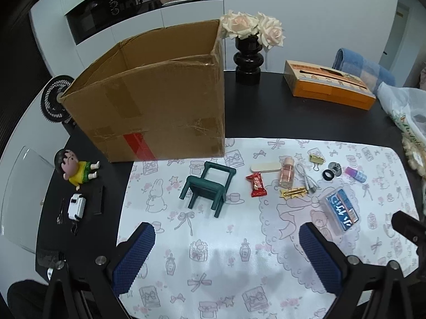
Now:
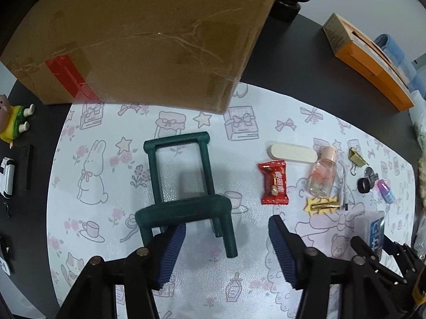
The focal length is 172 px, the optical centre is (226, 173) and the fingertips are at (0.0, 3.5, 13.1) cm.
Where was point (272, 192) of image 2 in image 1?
[255, 188]
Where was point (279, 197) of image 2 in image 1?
[260, 191]
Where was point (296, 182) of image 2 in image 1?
[271, 182]
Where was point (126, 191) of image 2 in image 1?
[177, 202]
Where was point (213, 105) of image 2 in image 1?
[217, 153]
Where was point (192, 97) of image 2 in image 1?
[205, 151]
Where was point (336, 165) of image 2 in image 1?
[295, 166]
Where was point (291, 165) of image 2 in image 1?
[266, 174]
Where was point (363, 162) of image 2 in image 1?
[322, 160]
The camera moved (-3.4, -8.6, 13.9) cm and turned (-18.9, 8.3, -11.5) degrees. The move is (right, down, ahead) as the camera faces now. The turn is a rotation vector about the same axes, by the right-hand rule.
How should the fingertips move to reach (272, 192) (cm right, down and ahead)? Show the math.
In image 1: (255, 188)
Lens distortion: small
With the camera's turn undone = (255, 188) rotated by (18.9, -8.3, 11.5) degrees = (232, 134)
Shift in y = 134 - 192 = -58 px
Pixels from centre = 134 - 173 = -39 px
Depth = (focal length * move down - pixels from centre * move ahead) / shift = (172 * (-8.6) - (-39) * 13.9) / (-58) = (-1479.2 - (-542.1)) / (-58) = -937.1 / (-58) = 16.2 cm
Right of the camera = (x - centre x) * depth / focal length = (272 - 226) * 16.2 / 172 = 4.3 cm
Down from the camera = (y - centre y) * depth / focal length = (192 - 173) * 16.2 / 172 = 1.8 cm
Offset = (right, down, depth) - fingertips = (4.3, 1.8, 16.2) - (0.0, 3.5, 13.1) = (4.3, -1.7, 3.1) cm
Would closing now pinch that exact spot? no
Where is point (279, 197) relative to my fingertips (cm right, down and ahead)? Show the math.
In image 1: (260, 191)
Lens distortion: small
With the camera's turn undone = (260, 191) rotated by (18.9, -8.3, 11.5) degrees = (236, 138)
Shift in y = 138 - 197 = -59 px
Pixels from centre = 138 - 173 = -35 px
Depth = (focal length * move down - pixels from centre * move ahead) / shift = (172 * (-8.6) - (-35) * 13.9) / (-59) = (-1479.2 - (-486.5)) / (-59) = -992.7 / (-59) = 16.8 cm
Right of the camera: about 5.4 cm
Down from the camera: about 2.4 cm
Offset = (right, down, depth) - fingertips = (5.4, 2.4, 16.8) - (0.0, 3.5, 13.1) = (5.4, -1.1, 3.7) cm
Would closing now pinch that exact spot? no
